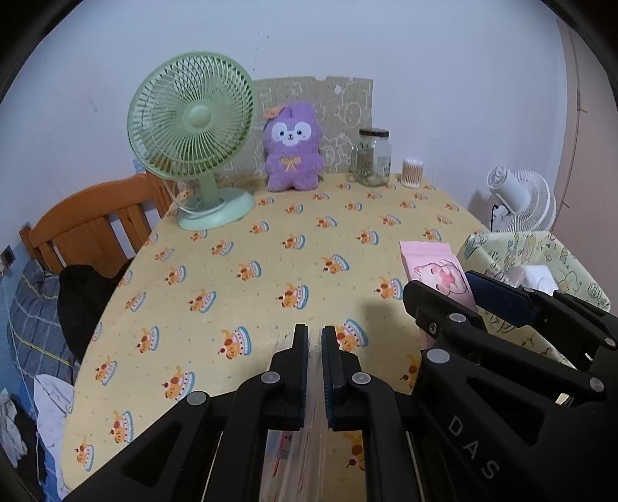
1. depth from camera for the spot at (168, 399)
roughly 17.4cm
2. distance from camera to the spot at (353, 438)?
roughly 15.3cm
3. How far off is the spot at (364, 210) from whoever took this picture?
roughly 43.9cm
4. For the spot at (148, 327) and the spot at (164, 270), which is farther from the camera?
the spot at (164, 270)
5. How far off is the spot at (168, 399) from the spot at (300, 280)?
roughly 20.7cm
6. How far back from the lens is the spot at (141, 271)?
roughly 32.4cm
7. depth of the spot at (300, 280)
roughly 29.7cm
